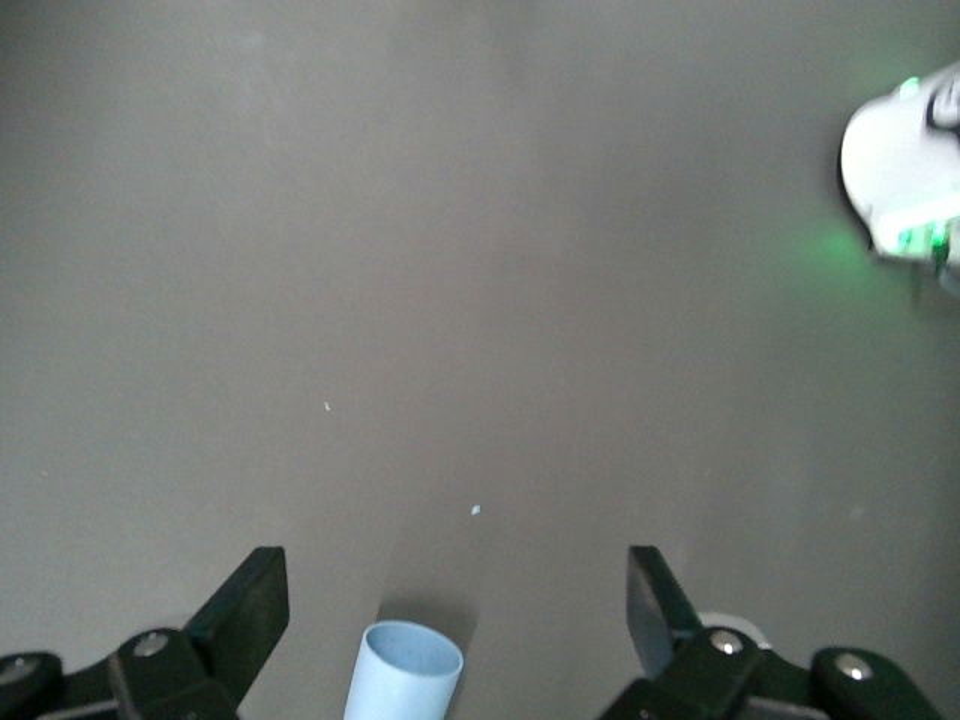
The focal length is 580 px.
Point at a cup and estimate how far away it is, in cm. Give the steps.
Pixel: (407, 674)
Edge pixels: (356, 665), (455, 689)
Apparent size = √((455 − 356)² + (689 − 665)²) = 102 px
Physical size ≈ 7.2 cm
Distance from the camera = focal length × physical size / apparent size = 580 × 7.2 / 102 = 40.9 cm
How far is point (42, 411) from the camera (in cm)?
42.8
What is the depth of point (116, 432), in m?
0.44
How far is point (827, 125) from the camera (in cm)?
60.2
